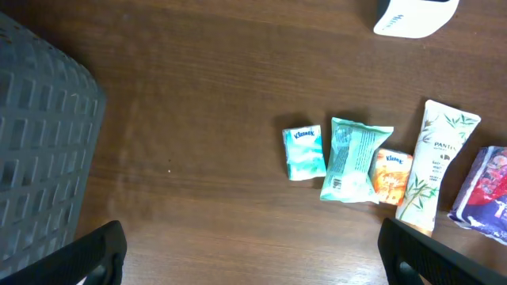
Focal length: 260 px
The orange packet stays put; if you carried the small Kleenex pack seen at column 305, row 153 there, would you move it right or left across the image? right
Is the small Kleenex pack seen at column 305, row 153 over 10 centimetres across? no
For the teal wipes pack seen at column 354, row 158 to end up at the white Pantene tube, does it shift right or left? right
